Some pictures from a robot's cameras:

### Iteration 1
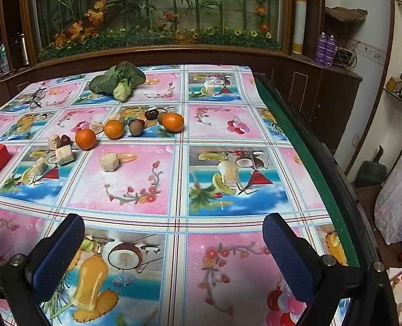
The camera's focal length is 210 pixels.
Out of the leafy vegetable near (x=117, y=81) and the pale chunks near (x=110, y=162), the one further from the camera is the leafy vegetable.

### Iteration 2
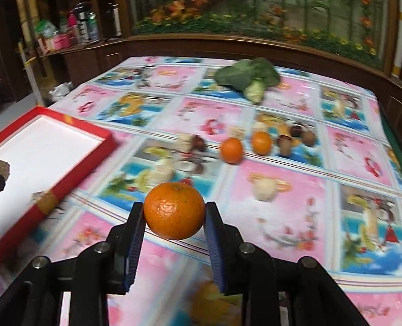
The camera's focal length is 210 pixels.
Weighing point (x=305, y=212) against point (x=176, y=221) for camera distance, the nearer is point (x=176, y=221).
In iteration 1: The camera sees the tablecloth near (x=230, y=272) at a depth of 16.4 centimetres.

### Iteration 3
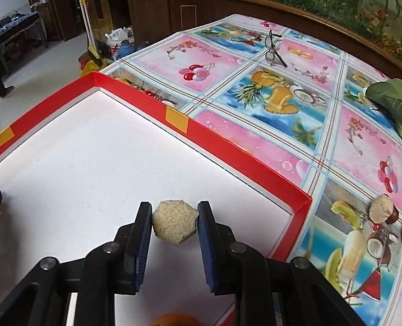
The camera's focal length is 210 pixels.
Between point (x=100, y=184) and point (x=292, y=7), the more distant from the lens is point (x=292, y=7).
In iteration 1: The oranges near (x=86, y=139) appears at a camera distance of 26.3 centimetres.
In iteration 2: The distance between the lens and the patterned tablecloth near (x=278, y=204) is 21.5 centimetres.
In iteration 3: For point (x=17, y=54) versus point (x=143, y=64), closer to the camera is point (x=143, y=64).
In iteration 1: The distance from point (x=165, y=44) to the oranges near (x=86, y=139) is 105.3 centimetres.
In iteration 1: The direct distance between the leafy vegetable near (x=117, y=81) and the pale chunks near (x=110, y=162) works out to 24.0 centimetres.
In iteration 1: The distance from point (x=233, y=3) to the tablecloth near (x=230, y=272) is 134.6 centimetres.
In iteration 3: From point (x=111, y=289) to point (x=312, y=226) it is 14.1 centimetres.
